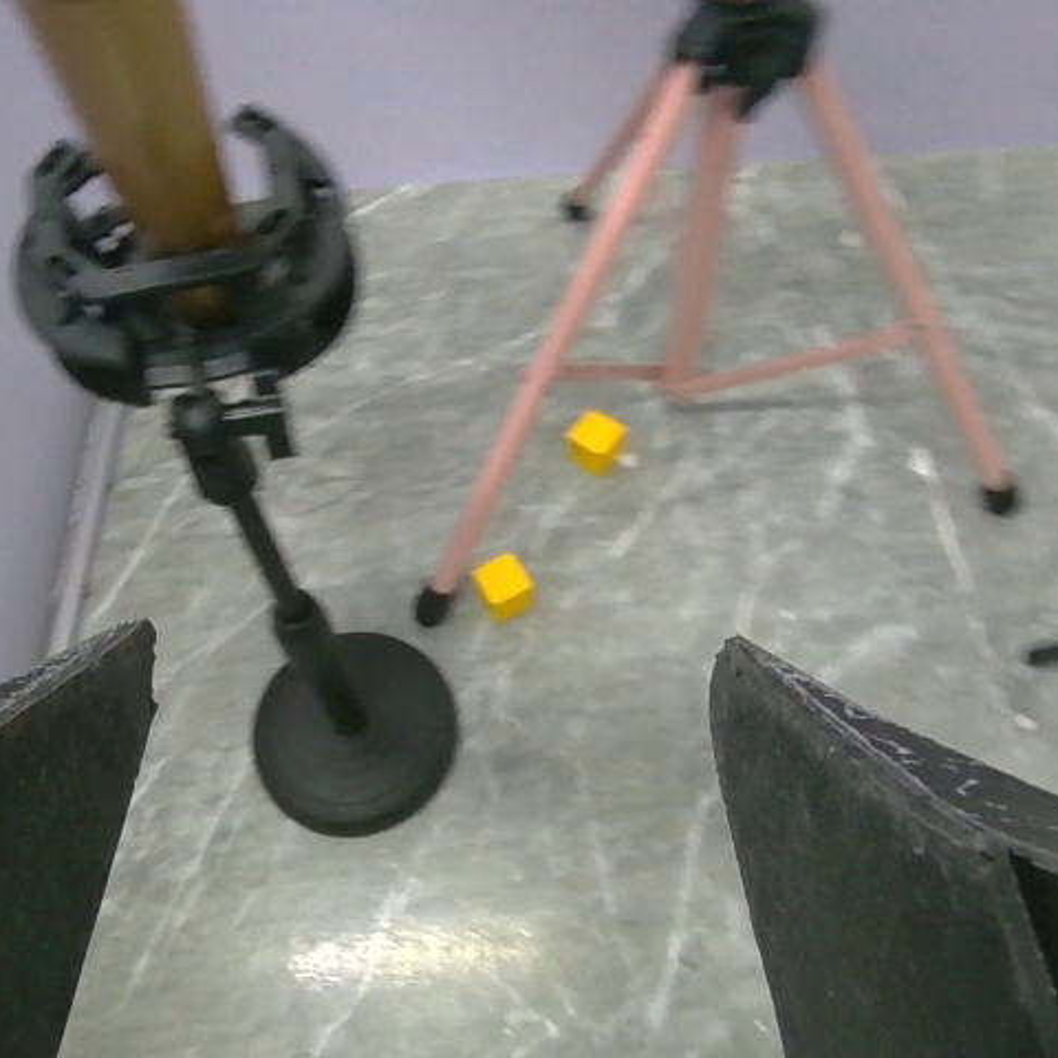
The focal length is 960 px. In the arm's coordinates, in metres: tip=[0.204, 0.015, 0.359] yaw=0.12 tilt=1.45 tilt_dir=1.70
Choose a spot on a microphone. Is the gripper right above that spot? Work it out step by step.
Microphone: pixel (133, 100)
Spot straight below the gripper: (507, 974)
Offset right in the picture ≈ -0.071 m
Offset up in the picture ≈ 0.132 m
Picture right, in the arm's axes = (cos(yaw), sin(yaw)) = (cos(0.12), sin(0.12)) = (0.993, 0.120)
Picture up, in the arm's axes = (-sin(yaw), cos(yaw)) = (-0.120, 0.993)
Move = offset right * picture right + offset up * picture up = -0.071 * (0.993, 0.120) + 0.132 * (-0.120, 0.993) = (-0.086, 0.123) m
Target = tip + move = (0.204, 0.015) + (-0.086, 0.123) = (0.118, 0.138) m
Distance to move = sqrt((-0.086)^2 + 0.123^2) = 0.150 m
Lined up (within 0.02 m)? 0.150 >= 0.02, so no
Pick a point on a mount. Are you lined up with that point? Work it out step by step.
Mount: pixel (181, 265)
Spot straight below the gripper: (507, 974)
Offset right in the picture ≈ -0.079 m
Offset up in the picture ≈ 0.141 m
Picture right, in the arm's axes = (cos(yaw), sin(yaw)) = (cos(0.12), sin(0.12)) = (0.993, 0.120)
Picture up, in the arm's axes = (-sin(yaw), cos(yaw)) = (-0.120, 0.993)
Move = offset right * picture right + offset up * picture up = -0.079 * (0.993, 0.120) + 0.141 * (-0.120, 0.993) = (-0.095, 0.131) m
Target = tip + move = (0.204, 0.015) + (-0.095, 0.131) = (0.109, 0.146) m
Distance to move = sqrt((-0.095)^2 + 0.131^2) = 0.162 m
Lined up (within 0.02 m)? 0.162 >= 0.02, so no
